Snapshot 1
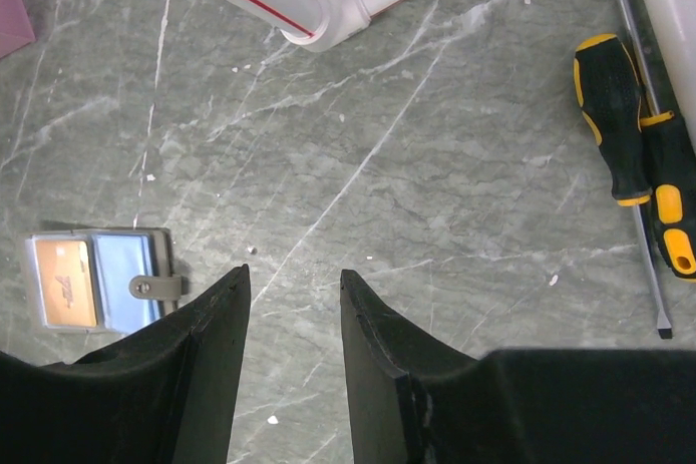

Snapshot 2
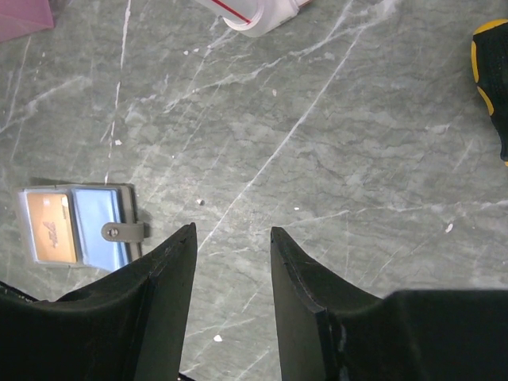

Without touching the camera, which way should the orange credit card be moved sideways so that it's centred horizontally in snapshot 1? right
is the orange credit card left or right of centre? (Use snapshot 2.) left
